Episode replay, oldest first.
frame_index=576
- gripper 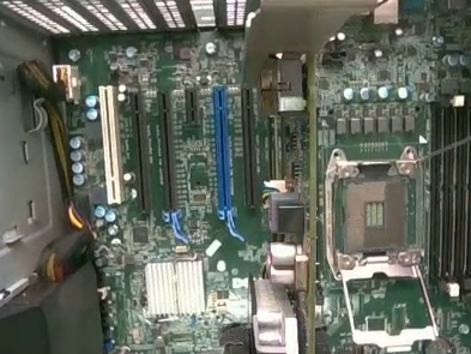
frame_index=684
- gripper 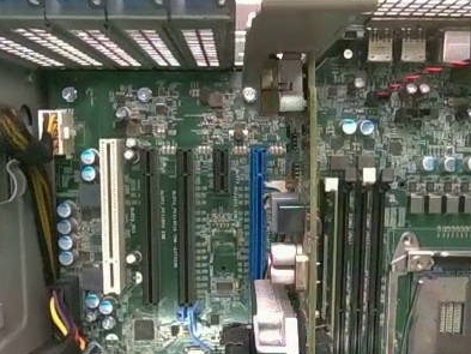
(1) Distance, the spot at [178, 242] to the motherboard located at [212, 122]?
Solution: 7.1 cm
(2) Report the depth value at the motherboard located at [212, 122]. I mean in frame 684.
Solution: 26.9 cm
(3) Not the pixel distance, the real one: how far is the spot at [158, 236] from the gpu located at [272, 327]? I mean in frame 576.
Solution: 25.2 cm
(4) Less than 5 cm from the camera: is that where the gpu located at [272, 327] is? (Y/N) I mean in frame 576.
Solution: N
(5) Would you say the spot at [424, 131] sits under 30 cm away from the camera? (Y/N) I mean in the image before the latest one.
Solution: N
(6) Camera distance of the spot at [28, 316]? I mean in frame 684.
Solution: 24.9 cm
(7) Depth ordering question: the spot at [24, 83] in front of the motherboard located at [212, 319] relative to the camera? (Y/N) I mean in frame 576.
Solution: Y
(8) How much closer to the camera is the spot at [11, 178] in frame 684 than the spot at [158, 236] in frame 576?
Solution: 13.6 cm
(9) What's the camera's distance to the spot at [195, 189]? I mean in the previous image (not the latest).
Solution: 36.4 cm
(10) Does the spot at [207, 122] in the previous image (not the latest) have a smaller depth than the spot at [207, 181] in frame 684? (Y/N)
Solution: N
